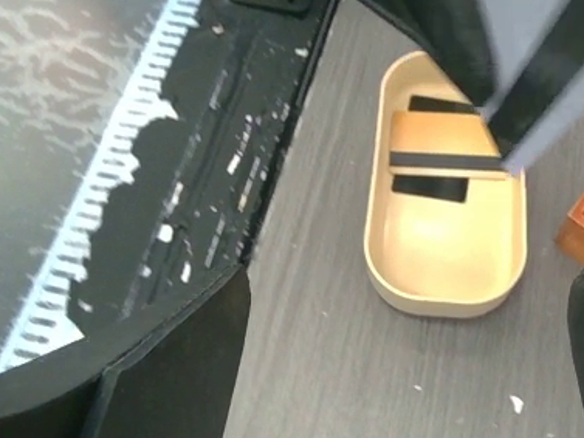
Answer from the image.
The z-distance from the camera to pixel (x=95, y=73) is 21.8 inches.
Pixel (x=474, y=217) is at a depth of 18.0 inches.
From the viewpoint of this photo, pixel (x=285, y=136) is 20.3 inches away.
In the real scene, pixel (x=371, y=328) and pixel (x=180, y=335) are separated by 13.3 inches, point to point.
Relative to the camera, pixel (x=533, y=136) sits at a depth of 5.9 inches.
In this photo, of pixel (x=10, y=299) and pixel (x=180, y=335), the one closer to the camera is pixel (x=180, y=335).
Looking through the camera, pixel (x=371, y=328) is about 17.3 inches away.
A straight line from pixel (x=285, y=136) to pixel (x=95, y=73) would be 6.3 inches long.
